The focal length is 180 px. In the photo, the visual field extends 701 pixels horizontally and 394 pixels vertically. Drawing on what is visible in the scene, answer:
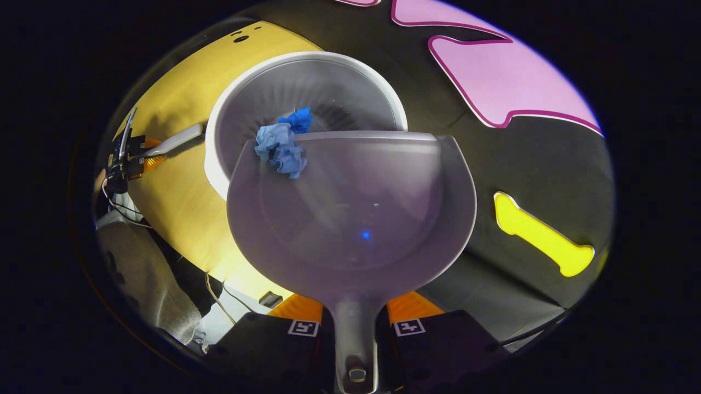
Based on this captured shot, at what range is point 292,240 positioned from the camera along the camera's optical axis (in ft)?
0.513

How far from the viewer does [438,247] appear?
133mm

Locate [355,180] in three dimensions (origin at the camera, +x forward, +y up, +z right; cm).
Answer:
(17.3, 2.4, 0.4)

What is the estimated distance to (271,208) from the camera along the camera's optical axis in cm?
16.2

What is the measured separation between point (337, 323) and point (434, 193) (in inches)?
6.14

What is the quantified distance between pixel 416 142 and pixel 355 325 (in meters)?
0.185

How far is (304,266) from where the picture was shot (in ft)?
0.451

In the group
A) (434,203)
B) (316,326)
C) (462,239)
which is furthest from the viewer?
(434,203)

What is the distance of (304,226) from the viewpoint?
164mm

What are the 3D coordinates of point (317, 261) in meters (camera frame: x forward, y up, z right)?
(0.150, -0.063, -0.031)

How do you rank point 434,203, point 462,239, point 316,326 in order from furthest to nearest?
point 434,203, point 462,239, point 316,326

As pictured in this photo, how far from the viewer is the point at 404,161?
169 mm

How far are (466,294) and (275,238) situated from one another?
83.8cm

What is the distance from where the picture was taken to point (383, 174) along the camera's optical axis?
17.1 centimetres

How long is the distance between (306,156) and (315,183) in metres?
0.033

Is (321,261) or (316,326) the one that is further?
(321,261)

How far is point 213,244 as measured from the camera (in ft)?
1.226

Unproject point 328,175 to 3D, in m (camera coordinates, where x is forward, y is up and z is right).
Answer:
(0.172, 0.029, -0.023)

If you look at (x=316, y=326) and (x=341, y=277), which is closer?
(x=316, y=326)

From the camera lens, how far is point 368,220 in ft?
0.556

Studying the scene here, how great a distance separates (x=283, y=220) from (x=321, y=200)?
0.044 meters

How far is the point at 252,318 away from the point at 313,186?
14.1 cm
